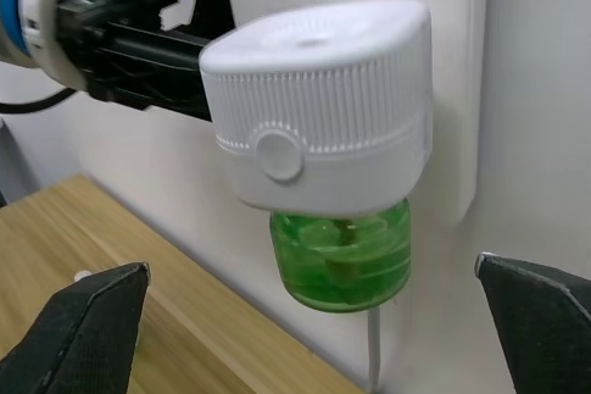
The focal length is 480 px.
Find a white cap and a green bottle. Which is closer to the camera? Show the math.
White cap: at (318, 92), depth ≈ 9.6 cm
Green bottle: at (318, 270), depth ≈ 14.1 cm
Comparison: 9.6 < 14.1
Answer: white cap
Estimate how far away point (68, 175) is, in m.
0.72
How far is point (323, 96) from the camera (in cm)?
9.6
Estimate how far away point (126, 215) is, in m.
0.54
